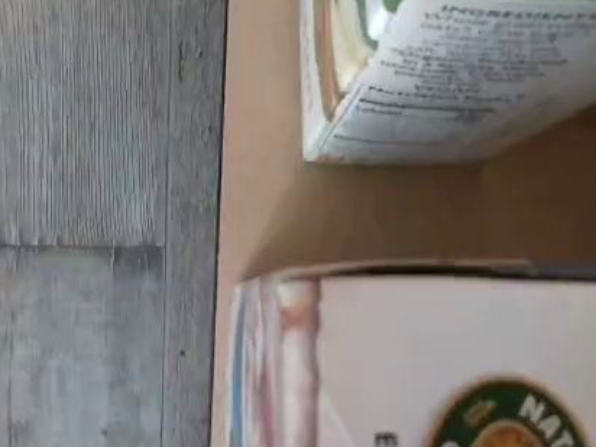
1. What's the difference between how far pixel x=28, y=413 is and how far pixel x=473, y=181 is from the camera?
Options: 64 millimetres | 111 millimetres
64 millimetres
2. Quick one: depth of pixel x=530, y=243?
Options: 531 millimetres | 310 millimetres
310 millimetres
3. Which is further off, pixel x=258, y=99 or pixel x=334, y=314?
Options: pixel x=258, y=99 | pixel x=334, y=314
pixel x=258, y=99
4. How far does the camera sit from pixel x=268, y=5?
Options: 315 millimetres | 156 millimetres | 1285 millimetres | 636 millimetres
315 millimetres
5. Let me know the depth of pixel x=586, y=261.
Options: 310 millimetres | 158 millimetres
310 millimetres
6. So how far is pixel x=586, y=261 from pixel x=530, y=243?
21 millimetres
